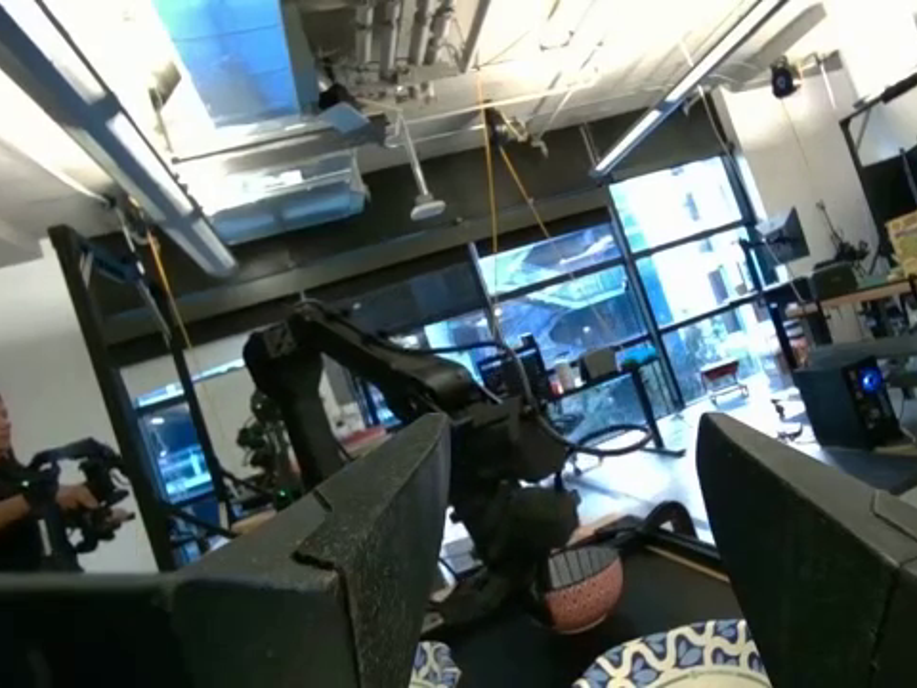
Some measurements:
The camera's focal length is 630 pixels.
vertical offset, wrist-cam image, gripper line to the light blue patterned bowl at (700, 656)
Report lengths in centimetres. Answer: down 32.0 centimetres
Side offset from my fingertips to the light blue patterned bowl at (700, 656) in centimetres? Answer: right 11.4 centimetres
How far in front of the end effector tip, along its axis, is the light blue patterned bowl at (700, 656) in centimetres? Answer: approx. 25.0 centimetres
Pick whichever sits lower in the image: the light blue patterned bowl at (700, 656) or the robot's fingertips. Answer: the light blue patterned bowl at (700, 656)
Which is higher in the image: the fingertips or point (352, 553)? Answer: the fingertips
